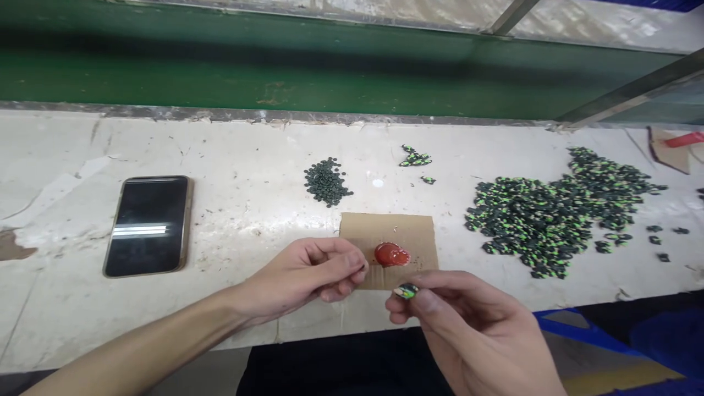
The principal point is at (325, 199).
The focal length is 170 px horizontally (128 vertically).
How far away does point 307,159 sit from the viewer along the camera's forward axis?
0.925 ft

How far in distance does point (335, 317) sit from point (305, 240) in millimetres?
145

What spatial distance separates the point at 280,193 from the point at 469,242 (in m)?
0.301

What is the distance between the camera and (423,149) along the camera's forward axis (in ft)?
1.013

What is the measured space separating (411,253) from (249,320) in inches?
8.36

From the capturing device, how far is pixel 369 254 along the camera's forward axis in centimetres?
23.8

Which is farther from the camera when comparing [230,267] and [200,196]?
[200,196]

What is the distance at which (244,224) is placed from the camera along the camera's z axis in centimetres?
23.7

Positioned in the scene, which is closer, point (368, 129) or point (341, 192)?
point (341, 192)

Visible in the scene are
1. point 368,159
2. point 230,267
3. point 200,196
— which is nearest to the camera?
point 230,267

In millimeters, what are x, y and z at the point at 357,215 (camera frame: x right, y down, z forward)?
(48, 32, 255)

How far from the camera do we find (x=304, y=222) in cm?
24.6

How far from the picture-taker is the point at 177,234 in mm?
213

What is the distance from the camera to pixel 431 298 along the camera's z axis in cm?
11.3

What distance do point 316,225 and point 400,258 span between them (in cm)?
11.9

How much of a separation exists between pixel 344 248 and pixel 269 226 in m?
0.123

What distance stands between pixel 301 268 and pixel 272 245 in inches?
4.05

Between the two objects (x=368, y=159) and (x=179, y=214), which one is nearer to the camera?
(x=179, y=214)

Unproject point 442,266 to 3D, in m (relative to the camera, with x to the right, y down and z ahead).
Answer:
(0.165, 0.124, 0.240)

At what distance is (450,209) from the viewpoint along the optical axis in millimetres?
275

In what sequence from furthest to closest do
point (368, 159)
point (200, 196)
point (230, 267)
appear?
1. point (368, 159)
2. point (200, 196)
3. point (230, 267)

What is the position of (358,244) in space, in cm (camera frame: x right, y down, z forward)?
(4.7, 8.3, 24.1)

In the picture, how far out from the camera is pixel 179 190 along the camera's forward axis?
8.94 inches
